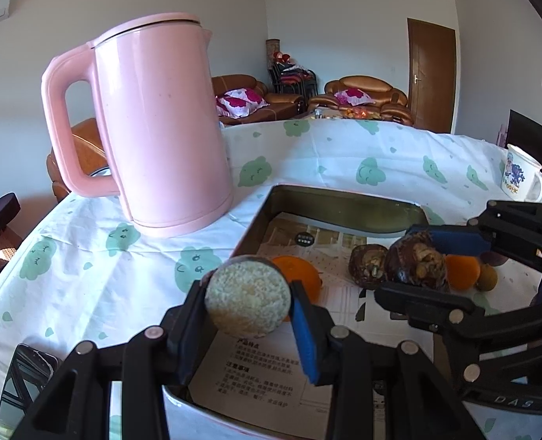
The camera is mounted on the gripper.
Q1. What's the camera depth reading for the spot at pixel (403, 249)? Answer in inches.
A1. 4.4 inches.

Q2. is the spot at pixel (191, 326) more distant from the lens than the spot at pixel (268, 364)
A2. Nope.

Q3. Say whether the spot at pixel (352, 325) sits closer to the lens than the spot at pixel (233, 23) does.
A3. Yep.

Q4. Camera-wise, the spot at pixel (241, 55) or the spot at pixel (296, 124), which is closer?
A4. The spot at pixel (296, 124).

